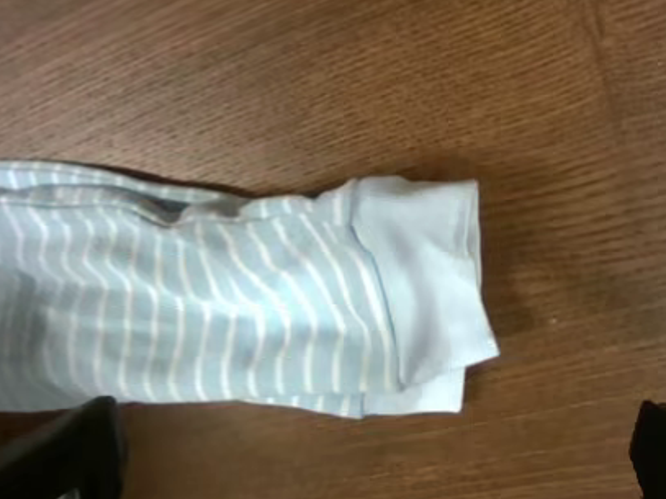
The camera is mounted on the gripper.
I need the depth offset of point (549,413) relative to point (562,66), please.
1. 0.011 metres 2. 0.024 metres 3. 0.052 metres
2

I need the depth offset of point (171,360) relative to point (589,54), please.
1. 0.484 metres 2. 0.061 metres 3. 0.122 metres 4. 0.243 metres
2

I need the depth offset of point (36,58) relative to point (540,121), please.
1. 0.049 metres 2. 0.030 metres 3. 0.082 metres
1

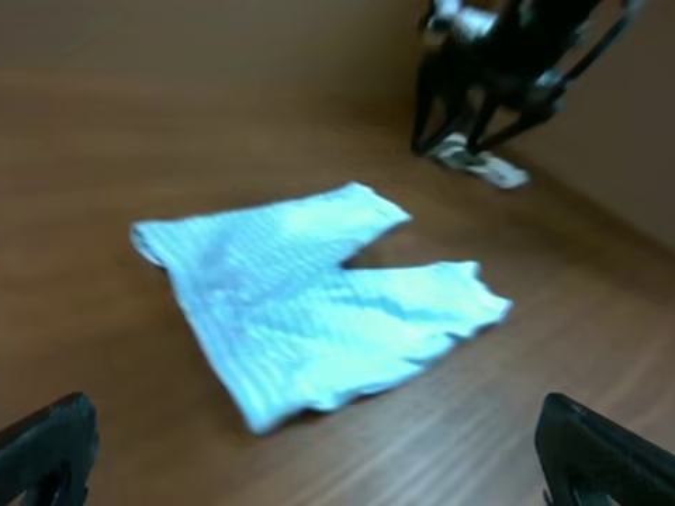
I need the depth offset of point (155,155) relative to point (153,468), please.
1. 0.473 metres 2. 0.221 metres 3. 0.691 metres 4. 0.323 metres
2

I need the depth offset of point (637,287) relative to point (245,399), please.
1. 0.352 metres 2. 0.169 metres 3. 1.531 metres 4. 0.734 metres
1

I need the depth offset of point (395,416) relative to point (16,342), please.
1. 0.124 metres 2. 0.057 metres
2

